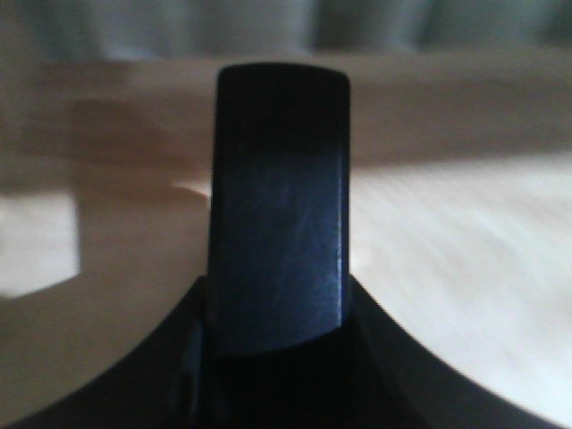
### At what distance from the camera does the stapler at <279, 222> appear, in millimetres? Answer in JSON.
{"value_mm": 95}

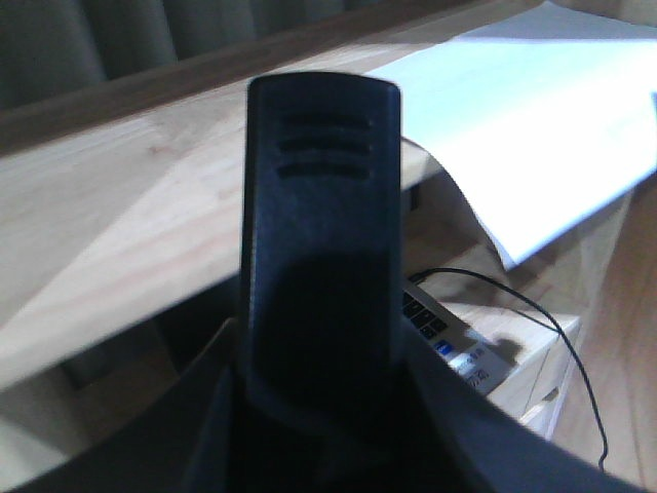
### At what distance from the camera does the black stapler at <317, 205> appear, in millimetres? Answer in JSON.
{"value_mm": 94}

